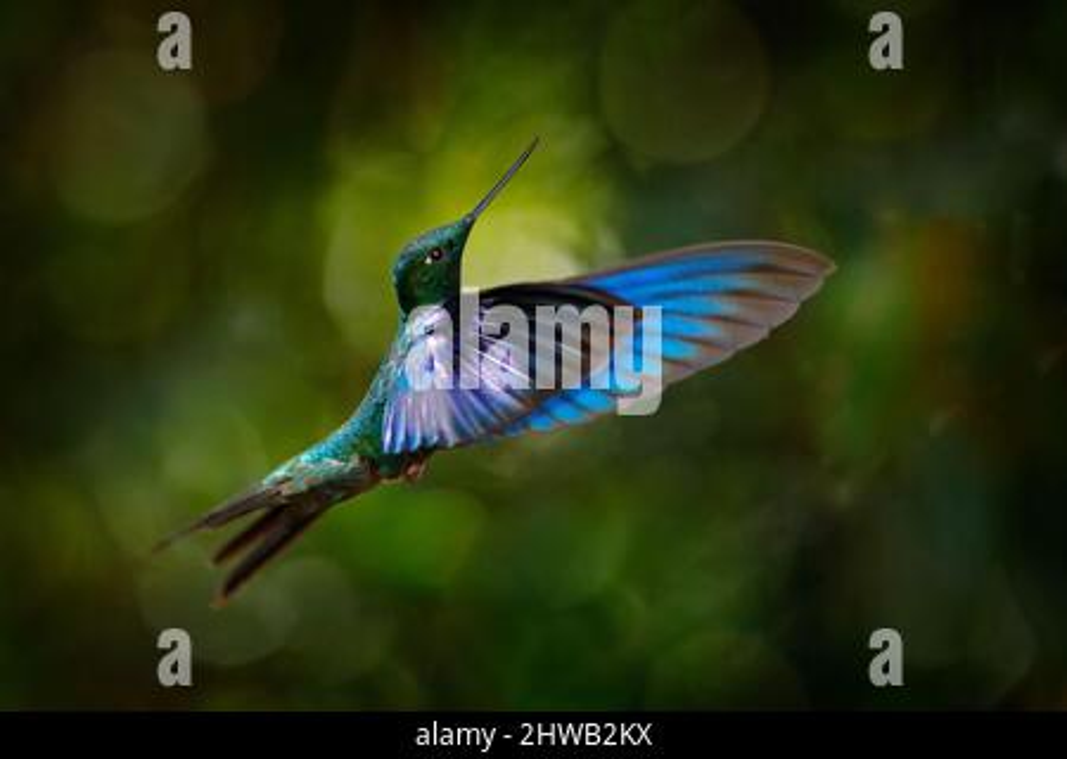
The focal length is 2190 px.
Question: What's the end-to-end length of the hovering hummingbird at column 492, row 406?
Answer: 0.200 metres

